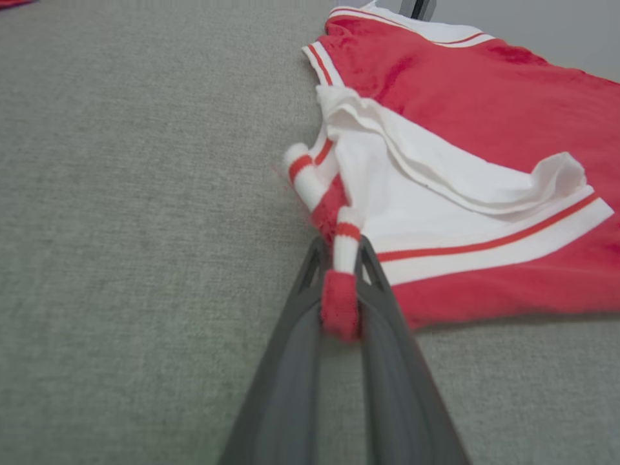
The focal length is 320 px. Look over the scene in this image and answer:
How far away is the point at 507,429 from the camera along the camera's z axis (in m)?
0.095

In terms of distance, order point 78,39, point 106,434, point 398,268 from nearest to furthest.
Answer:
point 106,434 → point 398,268 → point 78,39

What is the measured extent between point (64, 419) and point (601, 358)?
0.190 m

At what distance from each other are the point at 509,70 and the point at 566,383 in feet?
0.839

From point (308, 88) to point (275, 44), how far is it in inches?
2.31

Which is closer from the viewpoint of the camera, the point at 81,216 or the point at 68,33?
the point at 81,216

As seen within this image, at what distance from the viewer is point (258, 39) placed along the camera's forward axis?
8.93 inches

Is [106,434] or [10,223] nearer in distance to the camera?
[106,434]

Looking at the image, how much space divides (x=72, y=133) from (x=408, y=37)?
0.786 feet

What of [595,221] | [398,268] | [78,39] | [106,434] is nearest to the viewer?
[106,434]

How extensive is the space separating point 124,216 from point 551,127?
0.260 meters

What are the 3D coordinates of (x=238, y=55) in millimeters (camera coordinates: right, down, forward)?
(-44, -113, 208)

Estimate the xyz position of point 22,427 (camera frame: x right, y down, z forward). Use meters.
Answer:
(-0.077, 0.052, 0.086)

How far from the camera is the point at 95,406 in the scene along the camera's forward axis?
9.1 cm

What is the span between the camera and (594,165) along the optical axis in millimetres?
177

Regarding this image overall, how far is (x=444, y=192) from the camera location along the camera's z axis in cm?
13.8

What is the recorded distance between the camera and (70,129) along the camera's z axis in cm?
15.0

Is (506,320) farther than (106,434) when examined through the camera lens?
Yes

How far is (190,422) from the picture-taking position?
90mm

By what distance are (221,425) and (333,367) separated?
37 mm

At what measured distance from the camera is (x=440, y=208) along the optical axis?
13.4 cm

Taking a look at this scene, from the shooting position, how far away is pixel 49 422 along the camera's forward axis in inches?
3.46

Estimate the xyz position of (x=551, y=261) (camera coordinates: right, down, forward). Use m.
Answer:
(0.108, 0.013, 0.125)
